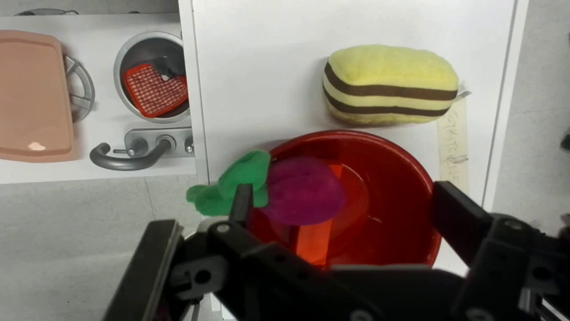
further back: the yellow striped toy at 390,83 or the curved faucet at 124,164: The curved faucet.
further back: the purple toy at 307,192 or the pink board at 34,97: The pink board.
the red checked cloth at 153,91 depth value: 61.0 cm.
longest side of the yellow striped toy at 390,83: 8.6 cm.
